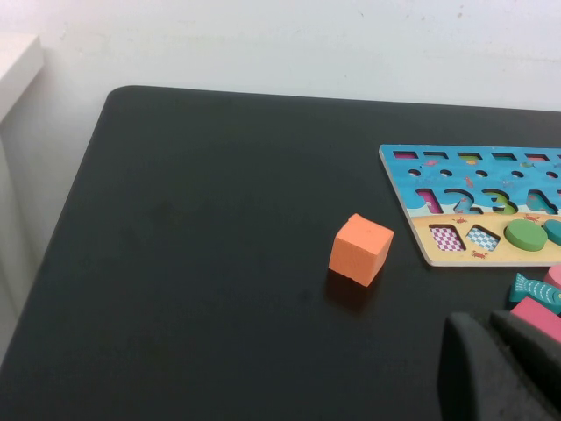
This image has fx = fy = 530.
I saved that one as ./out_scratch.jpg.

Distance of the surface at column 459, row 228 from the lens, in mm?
455 mm
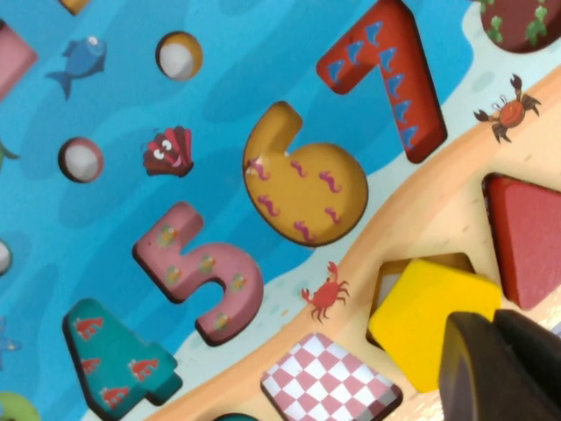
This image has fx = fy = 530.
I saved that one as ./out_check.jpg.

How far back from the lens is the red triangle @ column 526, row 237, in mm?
136 mm
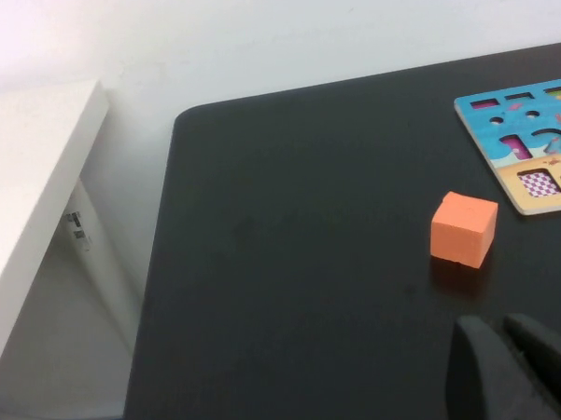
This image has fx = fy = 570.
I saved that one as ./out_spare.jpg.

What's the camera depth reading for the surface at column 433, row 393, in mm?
305 mm
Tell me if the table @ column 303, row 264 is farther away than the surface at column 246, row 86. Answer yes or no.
no
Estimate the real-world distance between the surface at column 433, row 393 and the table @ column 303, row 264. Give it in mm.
130 mm
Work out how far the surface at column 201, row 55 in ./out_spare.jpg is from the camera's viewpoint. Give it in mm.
653 mm
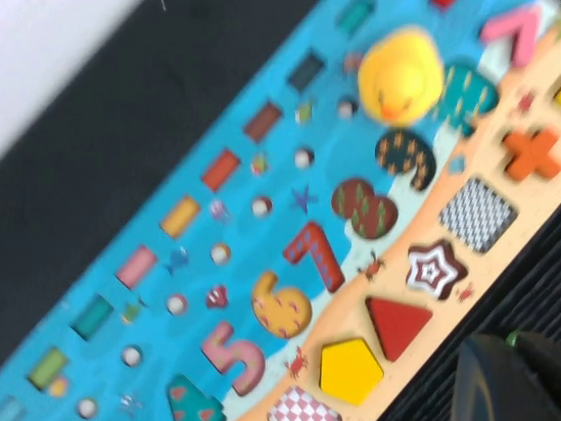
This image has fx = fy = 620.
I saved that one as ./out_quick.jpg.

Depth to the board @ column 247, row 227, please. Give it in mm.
347 mm
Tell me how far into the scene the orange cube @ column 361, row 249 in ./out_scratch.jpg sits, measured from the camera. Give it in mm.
380 mm
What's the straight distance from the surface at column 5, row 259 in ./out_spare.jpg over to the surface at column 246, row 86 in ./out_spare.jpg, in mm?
349 mm
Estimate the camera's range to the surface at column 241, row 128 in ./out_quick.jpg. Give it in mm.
359 mm
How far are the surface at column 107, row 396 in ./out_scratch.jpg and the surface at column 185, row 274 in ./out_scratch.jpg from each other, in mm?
106 mm
